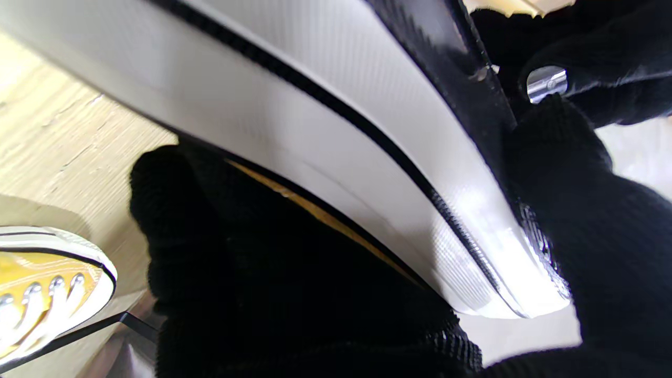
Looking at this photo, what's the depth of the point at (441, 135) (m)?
0.067 m
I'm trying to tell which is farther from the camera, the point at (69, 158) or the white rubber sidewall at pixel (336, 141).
the point at (69, 158)
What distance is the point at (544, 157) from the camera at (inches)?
2.9 in
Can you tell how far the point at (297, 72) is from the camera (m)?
0.054 m
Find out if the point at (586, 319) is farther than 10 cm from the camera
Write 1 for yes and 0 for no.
0
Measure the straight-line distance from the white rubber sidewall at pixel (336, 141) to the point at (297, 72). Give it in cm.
1.7 cm
